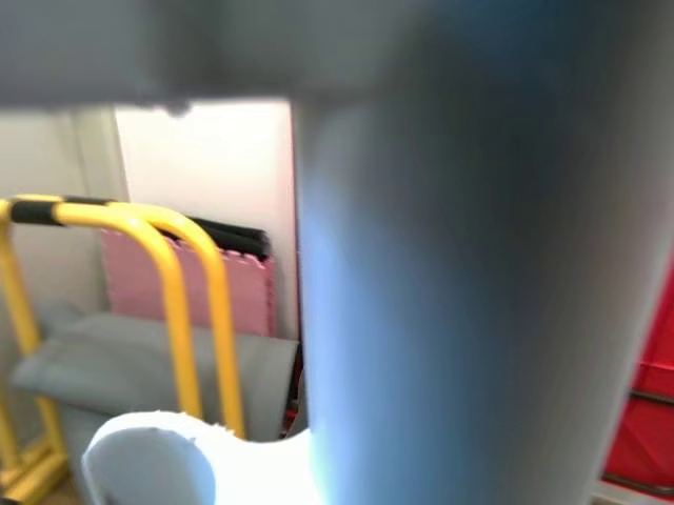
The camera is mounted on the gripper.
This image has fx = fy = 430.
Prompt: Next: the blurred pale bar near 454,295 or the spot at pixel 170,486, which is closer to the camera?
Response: For the blurred pale bar near 454,295 versus the spot at pixel 170,486, closer to the camera is the blurred pale bar near 454,295.

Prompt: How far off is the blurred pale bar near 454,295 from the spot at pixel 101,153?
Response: The 3D distance between the spot at pixel 101,153 and the blurred pale bar near 454,295 comes to 118.9 cm.

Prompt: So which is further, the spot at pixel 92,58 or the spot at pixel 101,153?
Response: In terms of distance to the camera, between the spot at pixel 92,58 and the spot at pixel 101,153 the larger belongs to the spot at pixel 101,153.

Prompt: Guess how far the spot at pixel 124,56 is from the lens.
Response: From the lens, the spot at pixel 124,56 is about 5.7 cm away.

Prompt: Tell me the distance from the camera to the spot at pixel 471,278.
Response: In camera coordinates, the spot at pixel 471,278 has a depth of 5.9 cm.

